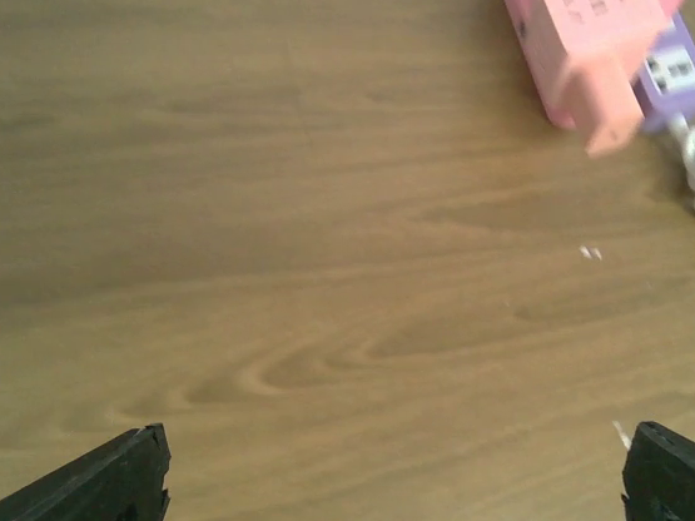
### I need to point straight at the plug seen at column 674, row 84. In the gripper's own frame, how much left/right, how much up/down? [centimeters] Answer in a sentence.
The alignment correction needed for the plug seen at column 674, row 84 in the gripper's own frame is 21.0 centimeters to the right and 4.8 centimeters up.

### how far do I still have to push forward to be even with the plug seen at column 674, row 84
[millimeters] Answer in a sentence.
The gripper's remaining advance to be level with the plug seen at column 674, row 84 is 318 millimeters.

